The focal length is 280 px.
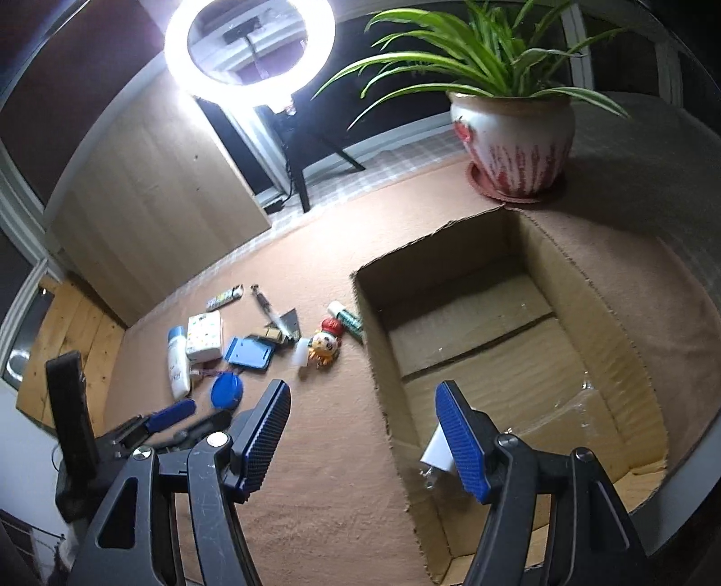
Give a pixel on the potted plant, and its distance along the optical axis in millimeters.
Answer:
[514, 135], 212 millimeters

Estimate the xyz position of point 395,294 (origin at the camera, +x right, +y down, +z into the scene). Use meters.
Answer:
(0.033, -0.018, 0.274)

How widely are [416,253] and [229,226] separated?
1.366 feet

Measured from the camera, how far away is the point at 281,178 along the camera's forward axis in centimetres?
53.2

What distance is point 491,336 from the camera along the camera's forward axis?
0.23 meters

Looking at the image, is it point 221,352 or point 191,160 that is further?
point 191,160

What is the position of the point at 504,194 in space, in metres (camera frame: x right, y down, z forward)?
(0.190, -0.157, 0.313)

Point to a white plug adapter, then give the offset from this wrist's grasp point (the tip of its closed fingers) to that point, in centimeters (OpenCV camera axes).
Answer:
[437,451], offset (4.8, 5.4, 3.1)

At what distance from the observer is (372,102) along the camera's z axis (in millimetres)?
484

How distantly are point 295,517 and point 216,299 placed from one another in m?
0.36

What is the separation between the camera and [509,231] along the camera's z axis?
9.25 inches

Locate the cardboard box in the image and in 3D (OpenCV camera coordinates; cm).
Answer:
(518, 361), at (13.1, 4.1, 20.4)

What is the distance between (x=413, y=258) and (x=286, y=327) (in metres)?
0.17

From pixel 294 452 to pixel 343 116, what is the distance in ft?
2.05

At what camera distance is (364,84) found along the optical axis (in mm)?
449

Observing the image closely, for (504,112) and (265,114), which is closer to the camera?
(504,112)

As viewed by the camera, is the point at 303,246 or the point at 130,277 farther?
the point at 130,277

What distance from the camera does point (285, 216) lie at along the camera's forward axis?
51.6cm

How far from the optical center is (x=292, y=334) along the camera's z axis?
32.3 centimetres

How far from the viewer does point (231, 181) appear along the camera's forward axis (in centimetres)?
43.6
